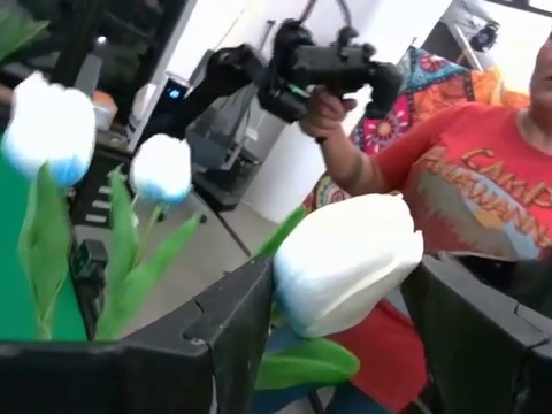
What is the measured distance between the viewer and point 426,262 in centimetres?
9.7

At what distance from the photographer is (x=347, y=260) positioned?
0.321 feet

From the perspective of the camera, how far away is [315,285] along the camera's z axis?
0.099 m

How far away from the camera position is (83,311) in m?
0.531

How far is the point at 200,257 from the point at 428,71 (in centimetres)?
202.3

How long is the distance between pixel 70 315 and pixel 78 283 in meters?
0.059

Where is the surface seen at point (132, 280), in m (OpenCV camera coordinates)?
(-0.084, 0.043, 0.228)

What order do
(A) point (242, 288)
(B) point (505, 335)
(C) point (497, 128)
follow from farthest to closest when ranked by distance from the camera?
1. (C) point (497, 128)
2. (A) point (242, 288)
3. (B) point (505, 335)

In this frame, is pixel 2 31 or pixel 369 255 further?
pixel 2 31

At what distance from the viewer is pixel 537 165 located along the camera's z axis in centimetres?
55.8

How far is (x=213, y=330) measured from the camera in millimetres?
64

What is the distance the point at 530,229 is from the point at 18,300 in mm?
719

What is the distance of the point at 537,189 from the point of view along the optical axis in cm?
54.7

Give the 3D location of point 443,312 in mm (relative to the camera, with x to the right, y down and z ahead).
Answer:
(39, 24, 82)

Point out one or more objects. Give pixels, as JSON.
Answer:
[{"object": "red shirt", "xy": [500, 197]}]

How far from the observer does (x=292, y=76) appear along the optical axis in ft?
1.749

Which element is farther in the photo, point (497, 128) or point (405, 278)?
point (497, 128)
